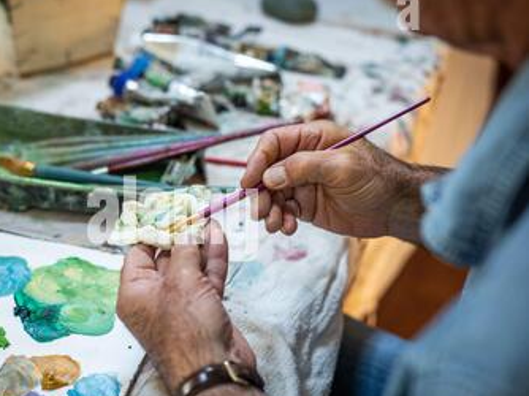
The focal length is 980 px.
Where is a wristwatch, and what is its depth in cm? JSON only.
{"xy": [217, 379], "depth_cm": 67.7}
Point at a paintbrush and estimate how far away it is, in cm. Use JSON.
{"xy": [260, 186], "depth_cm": 82.6}
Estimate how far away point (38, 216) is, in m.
0.88
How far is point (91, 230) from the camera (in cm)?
86.5
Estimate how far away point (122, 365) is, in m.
0.74
